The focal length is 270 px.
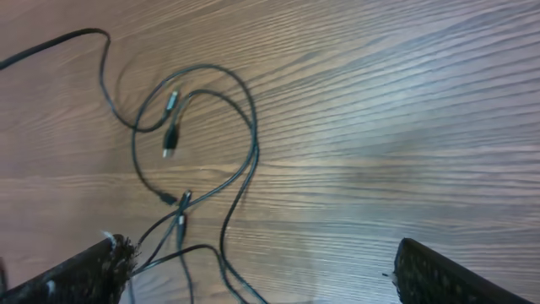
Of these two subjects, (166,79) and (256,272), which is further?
(166,79)

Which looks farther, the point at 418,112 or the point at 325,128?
the point at 325,128

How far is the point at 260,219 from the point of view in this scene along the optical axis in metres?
0.342

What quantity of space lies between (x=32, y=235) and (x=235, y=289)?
0.484 meters

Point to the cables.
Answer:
(211, 160)

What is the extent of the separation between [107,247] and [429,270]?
0.094 m

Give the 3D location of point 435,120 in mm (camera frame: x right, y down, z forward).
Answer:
(162, -29, 261)

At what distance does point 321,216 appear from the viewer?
0.311 meters

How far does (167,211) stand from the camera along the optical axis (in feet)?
1.327

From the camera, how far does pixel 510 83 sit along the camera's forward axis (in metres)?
0.237

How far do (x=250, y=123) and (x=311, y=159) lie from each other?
8.9cm

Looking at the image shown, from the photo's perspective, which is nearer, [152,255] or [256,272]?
[256,272]

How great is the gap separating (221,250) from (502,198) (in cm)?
31.3

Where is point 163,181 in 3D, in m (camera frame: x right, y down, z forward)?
(-0.154, 0.047, 0.405)

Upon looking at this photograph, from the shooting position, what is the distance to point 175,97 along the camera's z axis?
0.387 metres

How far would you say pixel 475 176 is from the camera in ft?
0.821

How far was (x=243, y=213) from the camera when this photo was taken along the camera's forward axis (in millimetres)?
352

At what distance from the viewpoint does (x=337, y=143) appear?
0.300 m
